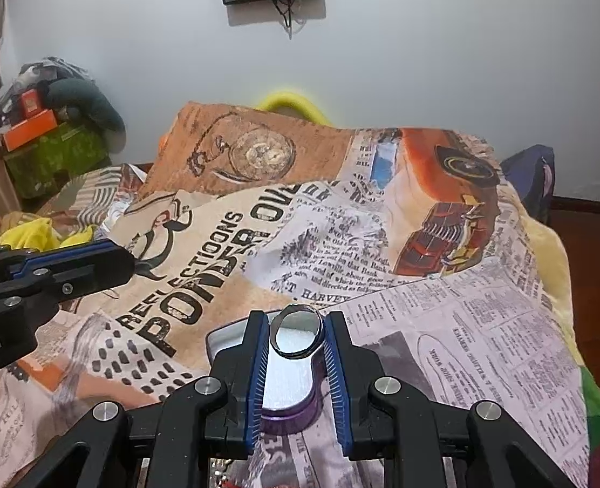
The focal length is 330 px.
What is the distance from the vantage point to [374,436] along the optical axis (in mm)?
65

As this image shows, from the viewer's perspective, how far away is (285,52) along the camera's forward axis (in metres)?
1.24

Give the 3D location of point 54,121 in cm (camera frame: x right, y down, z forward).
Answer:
(-113.0, -56.7, 115.7)

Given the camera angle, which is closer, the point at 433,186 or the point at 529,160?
the point at 433,186

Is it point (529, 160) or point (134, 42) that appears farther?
point (134, 42)

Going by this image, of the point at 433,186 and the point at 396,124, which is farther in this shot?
the point at 396,124

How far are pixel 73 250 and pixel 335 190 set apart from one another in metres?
0.41

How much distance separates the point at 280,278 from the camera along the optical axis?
33.9 centimetres

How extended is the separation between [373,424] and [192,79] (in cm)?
160.4

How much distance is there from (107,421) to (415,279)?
321 mm

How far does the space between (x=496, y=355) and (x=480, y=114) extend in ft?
4.50

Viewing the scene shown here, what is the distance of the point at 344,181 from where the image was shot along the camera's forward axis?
541 mm

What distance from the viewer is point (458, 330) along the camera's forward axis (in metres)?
0.26

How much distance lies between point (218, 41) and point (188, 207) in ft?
3.58

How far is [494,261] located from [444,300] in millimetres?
108

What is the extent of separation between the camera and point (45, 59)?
3.780 ft

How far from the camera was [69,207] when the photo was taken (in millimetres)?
939

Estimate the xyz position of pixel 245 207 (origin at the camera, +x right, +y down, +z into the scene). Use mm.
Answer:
(-70, -48, 424)

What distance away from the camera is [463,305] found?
0.938 feet

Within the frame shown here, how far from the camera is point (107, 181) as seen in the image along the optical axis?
983 millimetres

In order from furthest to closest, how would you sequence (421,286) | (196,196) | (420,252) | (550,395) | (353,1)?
(353,1) → (196,196) → (420,252) → (421,286) → (550,395)

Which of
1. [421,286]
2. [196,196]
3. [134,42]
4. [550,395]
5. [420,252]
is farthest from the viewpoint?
[134,42]

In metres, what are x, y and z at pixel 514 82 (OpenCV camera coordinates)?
(0.952, -0.707, 1.119)
